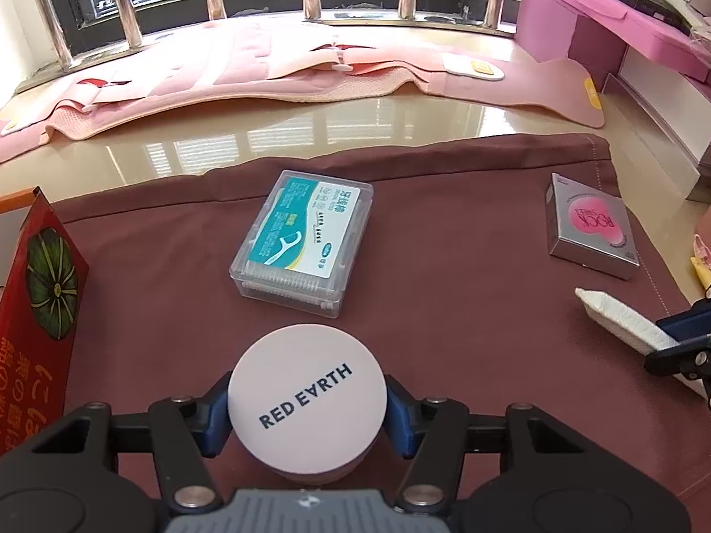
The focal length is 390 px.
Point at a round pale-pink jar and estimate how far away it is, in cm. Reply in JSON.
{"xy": [308, 400], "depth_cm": 12.6}
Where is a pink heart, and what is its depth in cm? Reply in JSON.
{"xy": [591, 225], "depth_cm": 20.7}
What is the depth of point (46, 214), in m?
0.176
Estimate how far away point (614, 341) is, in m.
0.176
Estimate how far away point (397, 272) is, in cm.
21.1
